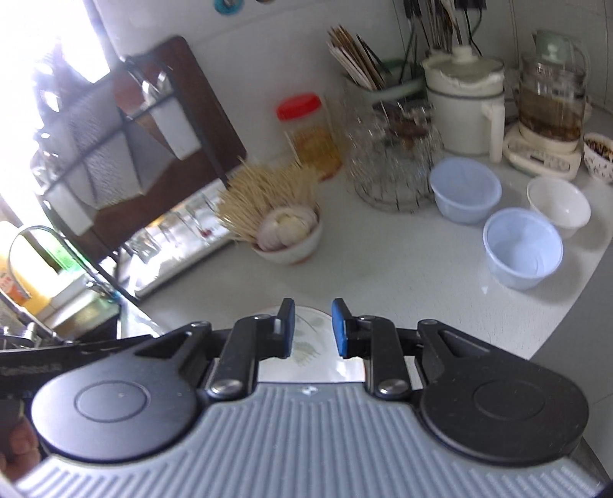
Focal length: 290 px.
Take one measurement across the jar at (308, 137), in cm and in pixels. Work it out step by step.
True size ≈ 8.5 cm
Edges: (290, 146), (330, 128)
Apparent size = √((330 − 290)² + (146 − 128)²) = 44 px
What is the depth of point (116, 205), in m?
0.437
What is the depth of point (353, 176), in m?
0.430
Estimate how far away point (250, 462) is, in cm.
3.5
